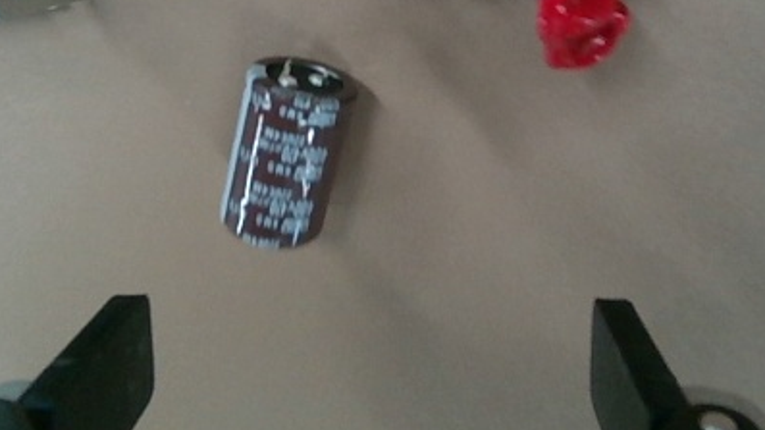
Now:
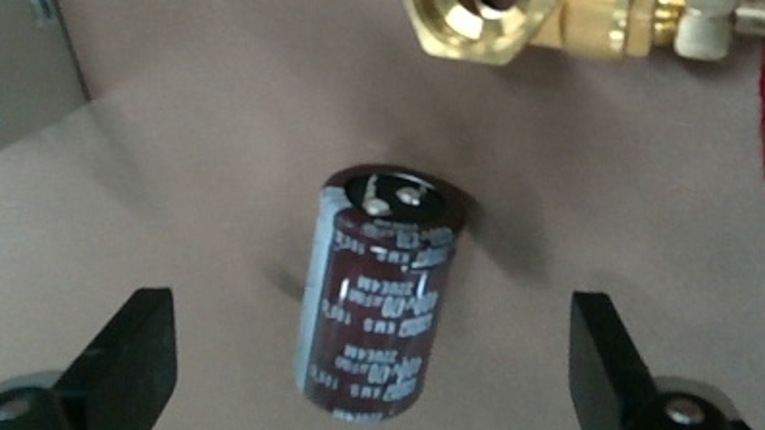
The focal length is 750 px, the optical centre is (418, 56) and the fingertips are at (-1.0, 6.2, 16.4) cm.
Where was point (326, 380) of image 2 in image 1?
[239, 211]
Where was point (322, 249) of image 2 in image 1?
[244, 110]
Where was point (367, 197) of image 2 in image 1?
[282, 75]
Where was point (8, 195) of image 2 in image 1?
[28, 68]
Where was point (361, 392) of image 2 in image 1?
[263, 221]
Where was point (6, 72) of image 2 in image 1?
out of view
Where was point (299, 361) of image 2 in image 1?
[224, 200]
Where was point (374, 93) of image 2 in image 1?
[301, 1]
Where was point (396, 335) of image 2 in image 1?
[292, 178]
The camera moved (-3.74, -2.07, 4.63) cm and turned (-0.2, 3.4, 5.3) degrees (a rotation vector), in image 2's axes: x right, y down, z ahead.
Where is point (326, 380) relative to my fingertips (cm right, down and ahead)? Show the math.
Same point in image 1: (239, 211)
Lens distortion: small
With the camera's turn undone = (239, 211) rotated by (0.2, -3.4, -5.3) degrees = (207, 229)
Parallax in y = 229 - 380 = -151 px
Pixels from centre = 229 - 56 = 173 px
Depth = (focal length * move down - pixels from centre * move ahead) / parallax = (750 * (-2.07) - 173 * 4.63) / (-151) = (-1552.5 - 800.99) / (-151) = -2353.49 / (-151) = 15.6 cm
Right of the camera = (x - centre x) * depth / focal length = (326 - 418) * 15.6 / 750 = -1.9 cm
Down from the camera = (y - centre y) * depth / focal length = (380 - 56) * 15.6 / 750 = 6.7 cm
From the fingertips = (right, down, depth) - fingertips = (-1.9, 6.7, 15.6) - (-1.0, 6.2, 16.4) = (-0.9, 0.5, -0.8) cm
Would the fingertips close on that exact spot? yes
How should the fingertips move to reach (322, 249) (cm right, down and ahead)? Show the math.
Same point in image 1: (244, 110)
Lens distortion: small
With the camera's turn undone = (244, 110) rotated by (0.2, -3.4, -5.3) degrees = (202, 126)
Parallax in y = 126 - 249 = -123 px
Pixels from centre = 126 - 56 = 70 px
Depth = (focal length * move down - pixels from centre * move ahead) / parallax = (750 * (-2.07) - 70 * 4.63) / (-123) = (-1552.5 - 324.1) / (-123) = -1876.6 / (-123) = 15.3 cm
Right of the camera = (x - centre x) * depth / focal length = (322 - 418) * 15.3 / 750 = -2.0 cm
Down from the camera = (y - centre y) * depth / focal length = (249 - 56) * 15.3 / 750 = 3.9 cm
From the fingertips = (right, down, depth) - fingertips = (-2.0, 3.9, 15.3) - (-1.0, 6.2, 16.4) = (-1.0, -2.3, -1.1) cm
Would the fingertips close on that exact spot? no
